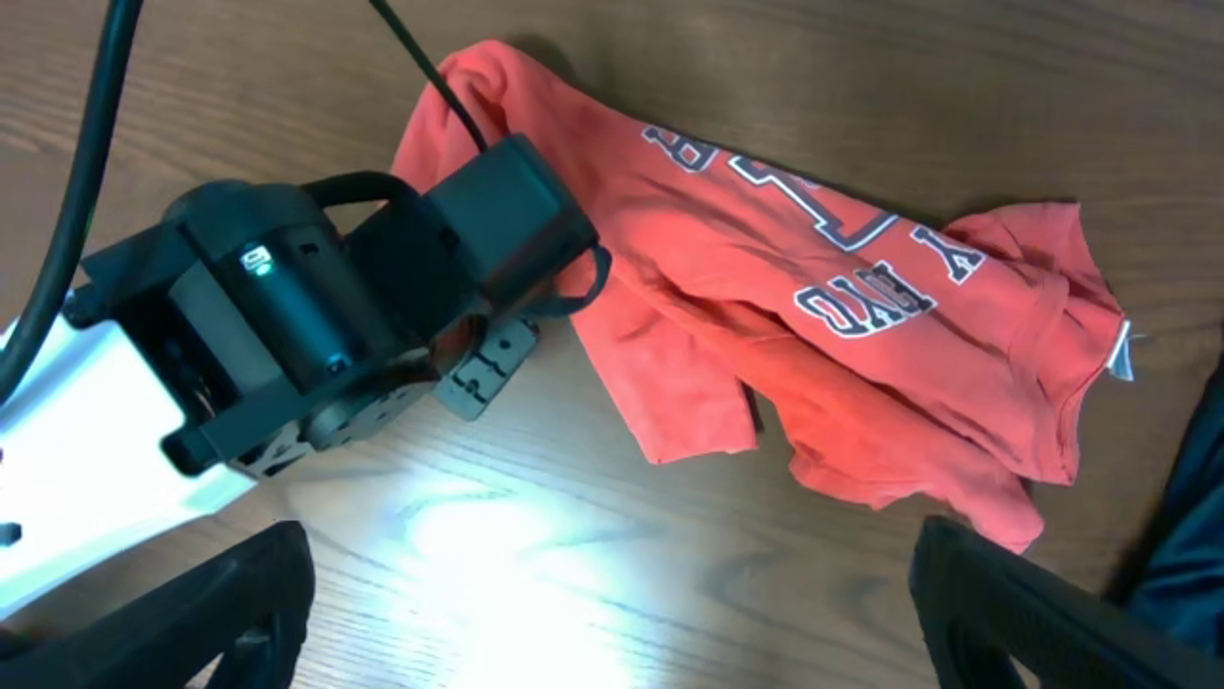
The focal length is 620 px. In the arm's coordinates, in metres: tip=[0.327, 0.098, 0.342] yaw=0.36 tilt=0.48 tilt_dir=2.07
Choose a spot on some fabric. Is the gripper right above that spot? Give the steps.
Fabric: pixel (920, 337)
Going straight down, the gripper lands at: (643, 417)
Gap right in the image ≈ 0.170 m
Gap up in the image ≈ 0.052 m
Image right, in the arm's axes = (cos(yaw), sin(yaw)) = (cos(0.36), sin(0.36)) = (0.936, 0.352)
Image up, in the arm's axes = (-sin(yaw), cos(yaw)) = (-0.352, 0.936)
Move = gap right × image right + gap up × image up = 0.170 × (0.936, 0.352) + 0.052 × (-0.352, 0.936) = (0.141, 0.109) m
New position = tip + move = (0.327, 0.098) + (0.141, 0.109) = (0.468, 0.207) m
Distance to move = √(0.141² + 0.109²) = 0.178 m
Lined up (within 0.02 m)? 0.178 ≥ 0.02, so no
